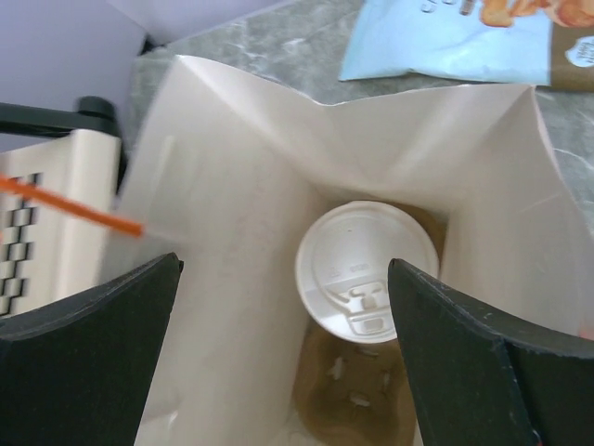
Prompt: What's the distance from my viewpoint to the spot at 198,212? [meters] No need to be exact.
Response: About 0.20 m from the camera.

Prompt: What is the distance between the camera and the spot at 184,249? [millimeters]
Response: 192 mm, roughly.

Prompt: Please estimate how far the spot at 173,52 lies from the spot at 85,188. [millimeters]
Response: Roughly 413 mm in a straight line.

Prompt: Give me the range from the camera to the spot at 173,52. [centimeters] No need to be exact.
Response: Somewhere near 56 cm.

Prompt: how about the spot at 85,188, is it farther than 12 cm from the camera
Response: yes

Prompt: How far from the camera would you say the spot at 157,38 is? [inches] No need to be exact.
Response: The camera is 24 in from the spot at 157,38.

